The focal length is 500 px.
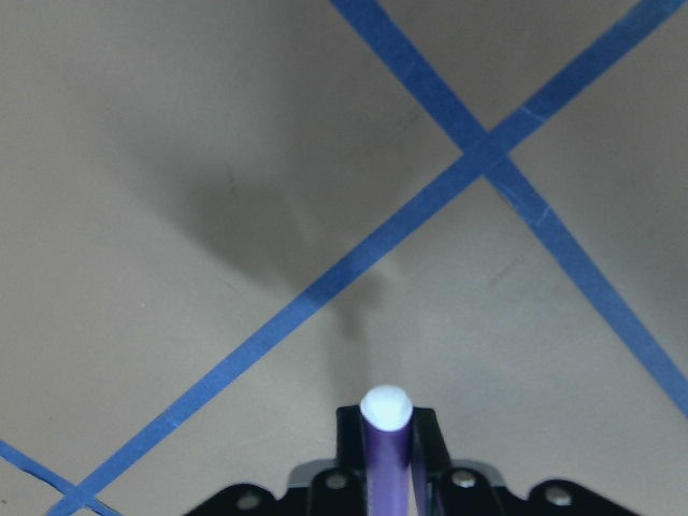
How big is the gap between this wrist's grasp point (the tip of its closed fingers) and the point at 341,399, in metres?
0.056

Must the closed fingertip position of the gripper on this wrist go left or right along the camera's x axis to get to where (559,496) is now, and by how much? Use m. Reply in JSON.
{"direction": "right", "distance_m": 0.033}

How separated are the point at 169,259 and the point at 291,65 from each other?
0.084 meters

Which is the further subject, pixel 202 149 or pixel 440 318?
pixel 440 318

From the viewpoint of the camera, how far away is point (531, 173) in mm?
171

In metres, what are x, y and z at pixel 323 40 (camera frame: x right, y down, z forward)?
(-0.007, -0.068, 0.153)

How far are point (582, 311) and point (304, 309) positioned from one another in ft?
0.355

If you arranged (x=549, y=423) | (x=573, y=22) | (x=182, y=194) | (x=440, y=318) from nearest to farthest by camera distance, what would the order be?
(x=573, y=22)
(x=182, y=194)
(x=440, y=318)
(x=549, y=423)

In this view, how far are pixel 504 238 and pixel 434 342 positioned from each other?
5.1 cm

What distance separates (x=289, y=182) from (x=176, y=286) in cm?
6.1

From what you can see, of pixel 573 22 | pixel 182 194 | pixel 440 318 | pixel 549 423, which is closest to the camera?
pixel 573 22

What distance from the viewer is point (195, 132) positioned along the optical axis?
6.54 inches

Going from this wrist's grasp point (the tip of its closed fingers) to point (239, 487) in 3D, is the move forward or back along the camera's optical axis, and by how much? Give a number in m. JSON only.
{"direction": "back", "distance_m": 0.051}

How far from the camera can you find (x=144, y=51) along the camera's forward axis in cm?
15.5

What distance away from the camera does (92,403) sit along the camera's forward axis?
21.6cm

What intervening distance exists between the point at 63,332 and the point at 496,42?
193mm

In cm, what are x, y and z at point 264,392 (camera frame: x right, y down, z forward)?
(-3.5, 5.7, 21.3)

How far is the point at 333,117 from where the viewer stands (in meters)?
0.164

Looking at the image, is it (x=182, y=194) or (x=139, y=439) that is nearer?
(x=182, y=194)

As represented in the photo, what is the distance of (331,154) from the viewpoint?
16.9 cm

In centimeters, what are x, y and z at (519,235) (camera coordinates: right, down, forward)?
(6.3, -0.9, 18.1)

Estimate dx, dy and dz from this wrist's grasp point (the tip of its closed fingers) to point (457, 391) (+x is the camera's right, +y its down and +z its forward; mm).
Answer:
(35, -1, 52)

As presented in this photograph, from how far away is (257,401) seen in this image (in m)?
0.215

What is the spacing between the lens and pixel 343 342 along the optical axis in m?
0.202

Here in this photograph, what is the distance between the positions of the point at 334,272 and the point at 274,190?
0.038 meters

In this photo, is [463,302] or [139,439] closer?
[463,302]

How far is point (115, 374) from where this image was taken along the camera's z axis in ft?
0.688
